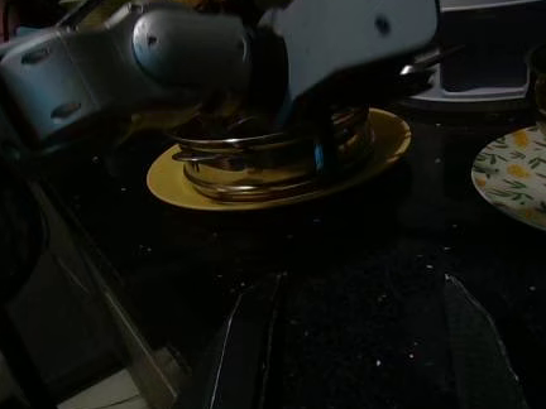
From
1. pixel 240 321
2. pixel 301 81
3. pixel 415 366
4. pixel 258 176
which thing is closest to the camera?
pixel 240 321

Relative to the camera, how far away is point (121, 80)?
0.231m

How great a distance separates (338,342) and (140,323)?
0.377 feet

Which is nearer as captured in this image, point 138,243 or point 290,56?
point 290,56

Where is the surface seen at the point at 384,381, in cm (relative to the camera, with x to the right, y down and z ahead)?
(4.6, 7.3, 20.4)

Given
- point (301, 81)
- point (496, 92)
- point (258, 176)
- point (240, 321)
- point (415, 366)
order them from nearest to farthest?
point (240, 321) < point (415, 366) < point (301, 81) < point (258, 176) < point (496, 92)

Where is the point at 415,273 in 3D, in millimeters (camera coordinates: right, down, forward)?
(76, 37, 265)

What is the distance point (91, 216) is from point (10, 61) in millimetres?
216

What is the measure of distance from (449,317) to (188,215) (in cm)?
30.6

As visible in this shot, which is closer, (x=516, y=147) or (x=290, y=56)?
(x=290, y=56)

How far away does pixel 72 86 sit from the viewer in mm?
221

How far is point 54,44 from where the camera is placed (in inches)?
8.69

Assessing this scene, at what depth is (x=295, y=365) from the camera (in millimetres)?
225

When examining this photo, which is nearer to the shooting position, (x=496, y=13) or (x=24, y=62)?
(x=24, y=62)

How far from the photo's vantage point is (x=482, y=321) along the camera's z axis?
0.084m

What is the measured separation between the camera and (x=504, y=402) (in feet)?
0.241

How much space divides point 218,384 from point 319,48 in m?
0.192

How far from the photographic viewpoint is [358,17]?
0.715 ft

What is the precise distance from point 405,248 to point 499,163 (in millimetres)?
115

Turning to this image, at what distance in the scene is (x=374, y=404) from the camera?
0.195 metres

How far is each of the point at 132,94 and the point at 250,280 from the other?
12.0cm

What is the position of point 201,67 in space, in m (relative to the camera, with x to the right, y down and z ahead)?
(-0.033, -0.065, 0.245)

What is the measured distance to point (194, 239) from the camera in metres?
0.350
